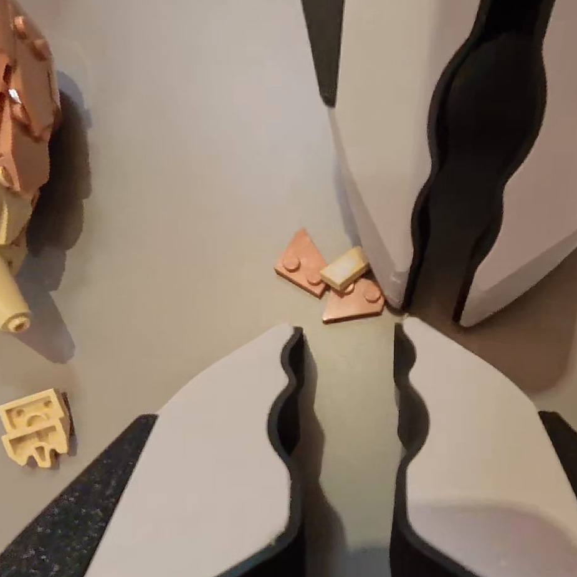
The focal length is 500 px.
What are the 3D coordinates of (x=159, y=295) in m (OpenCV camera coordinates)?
(-0.037, 0.004, 0.159)

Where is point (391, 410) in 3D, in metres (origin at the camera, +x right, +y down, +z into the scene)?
(0.030, 0.036, 0.137)

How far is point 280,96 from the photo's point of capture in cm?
17.6

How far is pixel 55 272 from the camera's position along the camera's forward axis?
6.52 inches

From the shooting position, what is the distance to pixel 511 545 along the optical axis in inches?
2.42

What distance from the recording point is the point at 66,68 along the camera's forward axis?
18.9cm

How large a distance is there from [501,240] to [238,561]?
0.292ft

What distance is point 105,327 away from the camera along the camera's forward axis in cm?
15.8

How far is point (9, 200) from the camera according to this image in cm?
14.7

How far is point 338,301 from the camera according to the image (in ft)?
0.488

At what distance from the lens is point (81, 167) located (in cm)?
17.6

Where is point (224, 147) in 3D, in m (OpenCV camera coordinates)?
(-0.018, -0.043, 0.172)

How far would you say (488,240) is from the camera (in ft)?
0.394
